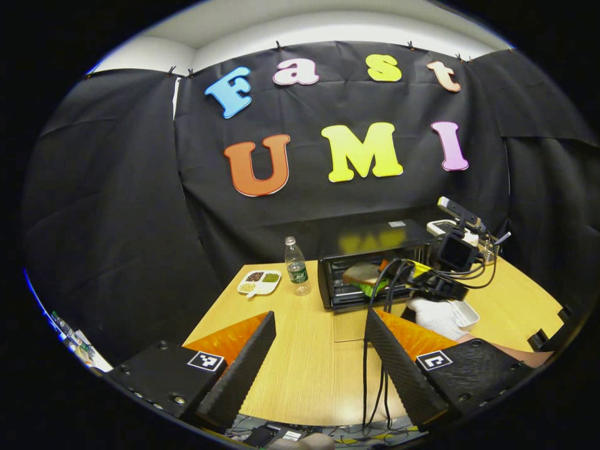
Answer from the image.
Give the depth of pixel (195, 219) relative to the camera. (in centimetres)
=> ~87.3 centimetres
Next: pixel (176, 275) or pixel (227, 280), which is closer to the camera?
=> pixel (176, 275)
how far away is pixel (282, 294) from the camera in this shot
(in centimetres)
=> ~62.1 centimetres
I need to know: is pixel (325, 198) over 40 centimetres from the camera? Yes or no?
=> yes
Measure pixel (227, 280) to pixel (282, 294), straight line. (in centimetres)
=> ~49.4 centimetres
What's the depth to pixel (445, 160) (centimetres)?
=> ~70.2 centimetres
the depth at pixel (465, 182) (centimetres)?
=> ~69.4 centimetres
